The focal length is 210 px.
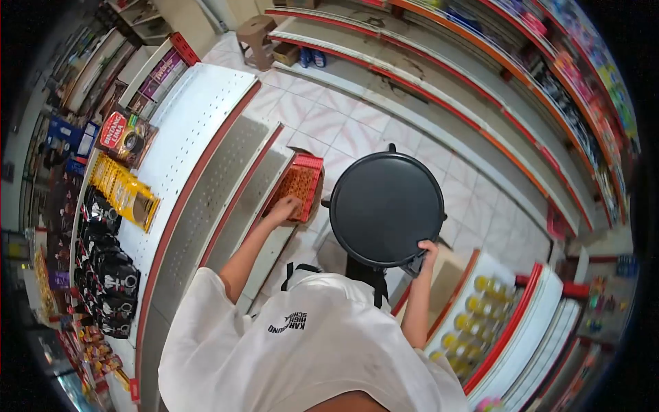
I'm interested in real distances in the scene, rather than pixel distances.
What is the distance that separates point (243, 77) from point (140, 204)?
0.402m

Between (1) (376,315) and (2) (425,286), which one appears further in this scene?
(2) (425,286)

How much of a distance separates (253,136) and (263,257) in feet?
2.449

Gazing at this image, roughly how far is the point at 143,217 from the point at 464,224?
1.900 metres

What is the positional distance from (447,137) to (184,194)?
5.817 feet

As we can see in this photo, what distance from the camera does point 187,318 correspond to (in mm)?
204

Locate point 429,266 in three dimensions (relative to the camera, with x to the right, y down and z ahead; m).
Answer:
(0.273, 0.153, 0.483)

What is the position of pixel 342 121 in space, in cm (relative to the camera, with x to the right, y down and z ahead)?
(14.2, -65.8, 151.1)

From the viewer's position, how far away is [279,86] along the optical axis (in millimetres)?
1533

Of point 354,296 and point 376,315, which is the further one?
point 354,296

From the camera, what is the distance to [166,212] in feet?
1.260

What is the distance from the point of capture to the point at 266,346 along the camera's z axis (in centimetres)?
20.4

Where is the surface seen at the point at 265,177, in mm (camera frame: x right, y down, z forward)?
(-260, -131, 906)

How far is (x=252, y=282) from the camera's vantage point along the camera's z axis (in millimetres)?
1144

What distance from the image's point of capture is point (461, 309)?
0.612 metres

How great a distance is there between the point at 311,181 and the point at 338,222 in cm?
66.7

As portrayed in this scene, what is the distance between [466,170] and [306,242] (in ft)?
4.549

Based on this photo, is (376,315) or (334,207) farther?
(334,207)

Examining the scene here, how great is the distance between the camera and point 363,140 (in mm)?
1481

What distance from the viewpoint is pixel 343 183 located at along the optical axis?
50.5 centimetres

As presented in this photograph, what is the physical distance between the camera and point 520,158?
38.57 inches
